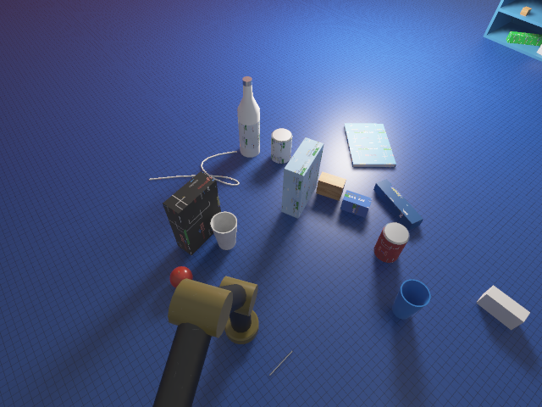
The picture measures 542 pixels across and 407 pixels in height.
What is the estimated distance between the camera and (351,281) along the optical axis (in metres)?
0.998

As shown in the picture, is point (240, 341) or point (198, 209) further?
point (198, 209)

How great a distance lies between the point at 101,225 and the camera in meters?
1.102

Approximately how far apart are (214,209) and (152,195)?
288mm

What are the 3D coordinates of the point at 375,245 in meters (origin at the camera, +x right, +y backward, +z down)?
(0.312, -1.043, 0.125)

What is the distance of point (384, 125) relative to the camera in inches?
56.42

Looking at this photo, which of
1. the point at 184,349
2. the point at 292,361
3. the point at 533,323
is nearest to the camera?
the point at 184,349

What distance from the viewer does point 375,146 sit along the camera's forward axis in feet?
4.363

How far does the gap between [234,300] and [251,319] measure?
0.306 m

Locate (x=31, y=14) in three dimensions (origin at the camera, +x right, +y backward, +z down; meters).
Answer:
(-1.365, -1.993, -1.075)

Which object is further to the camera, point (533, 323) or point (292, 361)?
point (533, 323)

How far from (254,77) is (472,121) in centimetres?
96.8

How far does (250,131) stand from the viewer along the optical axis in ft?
3.955

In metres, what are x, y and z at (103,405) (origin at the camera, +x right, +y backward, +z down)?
(-0.381, -0.797, 0.461)

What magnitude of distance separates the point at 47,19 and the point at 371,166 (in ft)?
6.455

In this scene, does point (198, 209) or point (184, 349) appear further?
point (198, 209)

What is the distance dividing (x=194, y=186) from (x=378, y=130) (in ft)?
2.677

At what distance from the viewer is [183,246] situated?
3.379 ft

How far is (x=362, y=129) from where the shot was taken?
1390 mm

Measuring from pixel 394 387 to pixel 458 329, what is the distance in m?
0.244

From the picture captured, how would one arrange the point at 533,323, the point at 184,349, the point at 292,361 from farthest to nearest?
1. the point at 533,323
2. the point at 292,361
3. the point at 184,349

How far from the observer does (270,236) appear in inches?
42.86

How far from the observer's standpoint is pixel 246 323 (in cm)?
83.0
